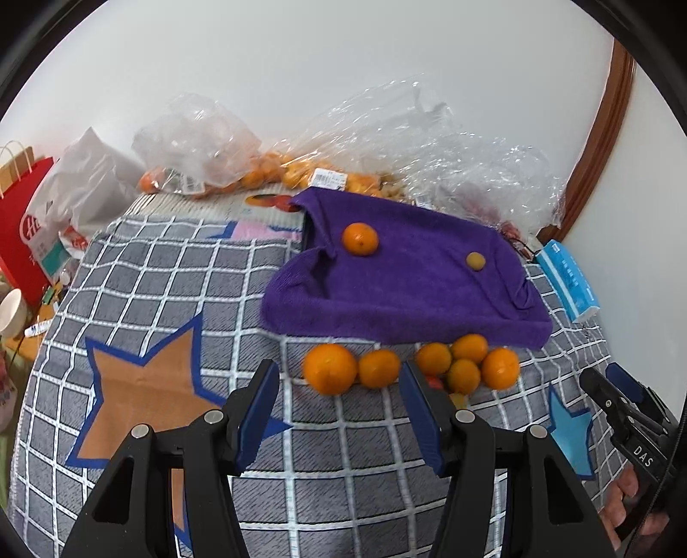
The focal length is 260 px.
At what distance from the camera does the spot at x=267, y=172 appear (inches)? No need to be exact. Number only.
15
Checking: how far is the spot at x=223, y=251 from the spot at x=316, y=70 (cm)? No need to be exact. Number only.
34
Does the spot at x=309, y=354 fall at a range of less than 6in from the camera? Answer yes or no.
No.
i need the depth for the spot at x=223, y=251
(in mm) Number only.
273
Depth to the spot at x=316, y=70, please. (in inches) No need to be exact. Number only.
12
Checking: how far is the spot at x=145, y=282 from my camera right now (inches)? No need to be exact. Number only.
9
